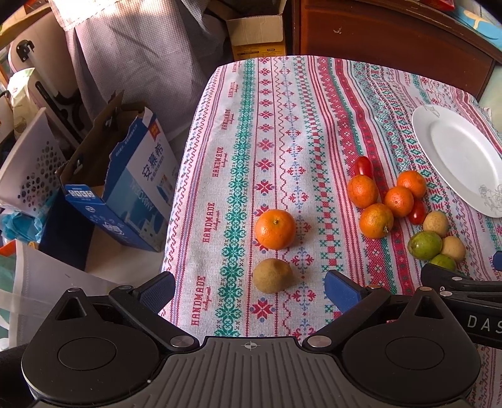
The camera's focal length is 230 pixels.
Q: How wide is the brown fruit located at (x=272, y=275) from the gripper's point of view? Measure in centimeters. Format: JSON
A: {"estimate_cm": 2.9}
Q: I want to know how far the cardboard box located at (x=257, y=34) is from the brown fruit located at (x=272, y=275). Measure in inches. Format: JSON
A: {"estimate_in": 20.0}
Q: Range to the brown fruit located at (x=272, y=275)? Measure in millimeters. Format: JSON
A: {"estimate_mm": 159}
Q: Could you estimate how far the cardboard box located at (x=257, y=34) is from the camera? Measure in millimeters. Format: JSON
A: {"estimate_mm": 405}
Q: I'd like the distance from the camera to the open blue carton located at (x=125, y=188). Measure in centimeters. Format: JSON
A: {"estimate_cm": 40.1}
